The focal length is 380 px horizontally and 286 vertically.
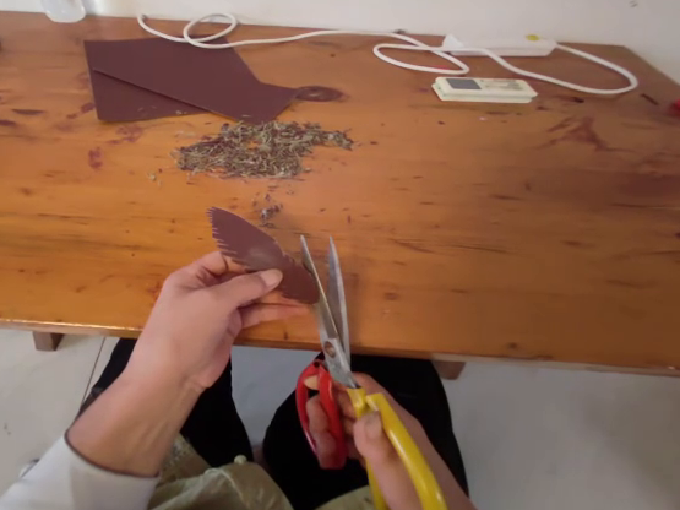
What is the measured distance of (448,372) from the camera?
105.2 centimetres

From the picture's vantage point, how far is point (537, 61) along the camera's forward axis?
25.16 inches

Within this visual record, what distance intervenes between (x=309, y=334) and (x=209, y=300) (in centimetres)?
10.7

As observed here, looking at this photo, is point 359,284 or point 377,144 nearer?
point 359,284

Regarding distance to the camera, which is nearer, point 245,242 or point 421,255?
point 245,242

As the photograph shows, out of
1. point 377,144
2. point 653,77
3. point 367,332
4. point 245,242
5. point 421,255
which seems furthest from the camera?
point 653,77

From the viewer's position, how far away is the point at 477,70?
1.984 ft

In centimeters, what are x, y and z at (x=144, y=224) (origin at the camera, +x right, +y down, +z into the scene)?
(-17.3, -3.4, 31.2)

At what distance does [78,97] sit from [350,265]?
0.418 m

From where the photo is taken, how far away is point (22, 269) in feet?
0.851

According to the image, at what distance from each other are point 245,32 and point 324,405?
677mm

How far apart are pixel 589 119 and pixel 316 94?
0.346 metres

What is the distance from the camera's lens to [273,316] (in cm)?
27.8

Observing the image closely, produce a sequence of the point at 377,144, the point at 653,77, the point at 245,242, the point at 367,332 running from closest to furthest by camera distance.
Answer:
the point at 245,242 → the point at 367,332 → the point at 377,144 → the point at 653,77

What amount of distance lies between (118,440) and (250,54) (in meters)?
0.612

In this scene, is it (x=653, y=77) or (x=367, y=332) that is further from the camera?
(x=653, y=77)

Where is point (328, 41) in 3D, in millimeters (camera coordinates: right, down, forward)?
(-13, -454, 580)

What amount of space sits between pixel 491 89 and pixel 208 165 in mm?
398

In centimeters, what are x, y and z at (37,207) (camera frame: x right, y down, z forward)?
(-27.4, -5.3, 29.2)

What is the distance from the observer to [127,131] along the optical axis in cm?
37.0

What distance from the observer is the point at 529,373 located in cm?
106.8

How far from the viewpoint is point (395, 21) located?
62.6 centimetres

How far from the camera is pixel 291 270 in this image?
265 mm
